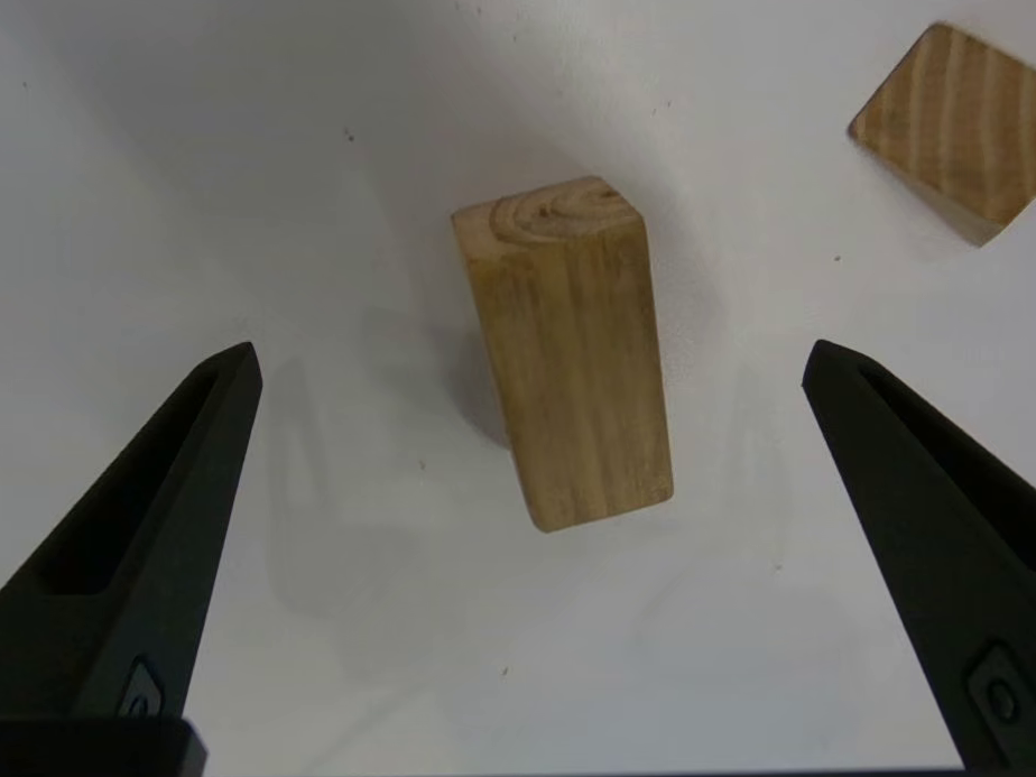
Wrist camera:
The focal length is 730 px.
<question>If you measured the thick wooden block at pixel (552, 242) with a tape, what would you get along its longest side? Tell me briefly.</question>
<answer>It comes to about 0.064 metres.</answer>
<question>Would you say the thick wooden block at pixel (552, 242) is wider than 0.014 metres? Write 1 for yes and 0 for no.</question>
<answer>1</answer>
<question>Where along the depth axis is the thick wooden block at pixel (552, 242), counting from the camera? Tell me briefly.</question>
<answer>Around 0.112 metres.</answer>
